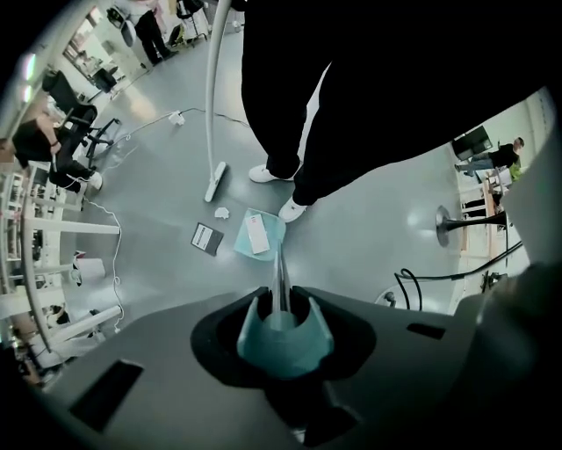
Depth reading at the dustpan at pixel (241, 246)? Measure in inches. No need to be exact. 28 inches
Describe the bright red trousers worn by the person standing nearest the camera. The trousers are black, not red
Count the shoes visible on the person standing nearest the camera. Two
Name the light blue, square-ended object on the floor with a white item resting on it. A dustpan
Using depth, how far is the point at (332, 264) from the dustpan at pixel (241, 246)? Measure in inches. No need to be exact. 21 inches
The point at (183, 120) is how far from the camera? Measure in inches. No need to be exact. 30 inches
